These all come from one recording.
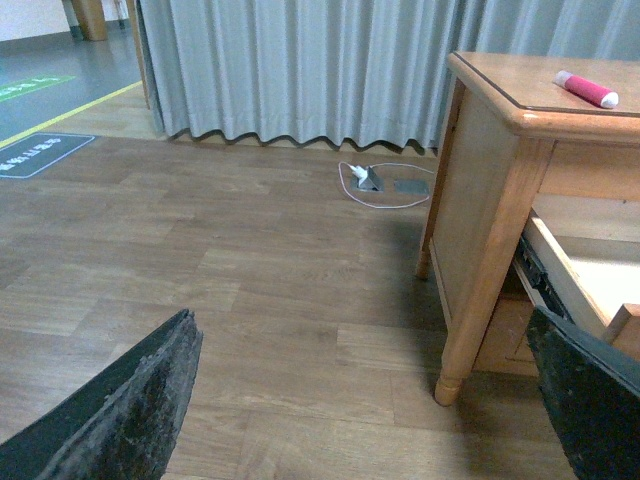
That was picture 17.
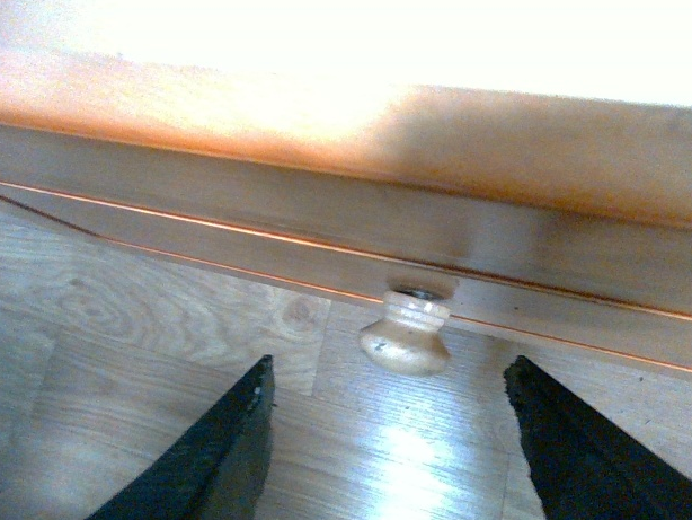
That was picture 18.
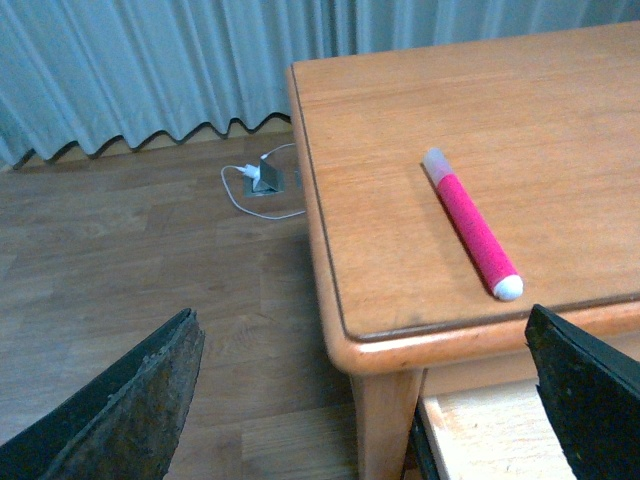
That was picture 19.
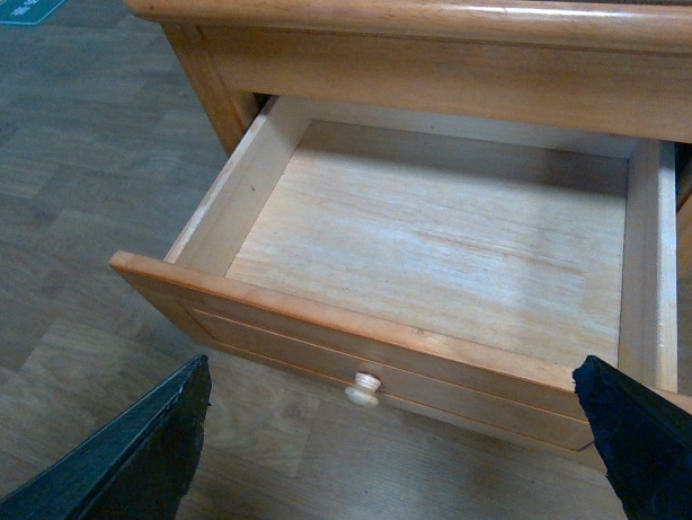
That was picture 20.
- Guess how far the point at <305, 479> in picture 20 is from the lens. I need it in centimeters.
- roughly 58.0 centimetres
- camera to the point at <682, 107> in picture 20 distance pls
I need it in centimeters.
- roughly 27.2 centimetres
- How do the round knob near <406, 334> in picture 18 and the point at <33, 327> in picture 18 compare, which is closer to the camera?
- the round knob near <406, 334> in picture 18
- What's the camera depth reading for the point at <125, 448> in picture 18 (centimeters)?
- roughly 47.1 centimetres
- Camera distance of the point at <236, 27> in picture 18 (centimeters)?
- roughly 5.4 centimetres
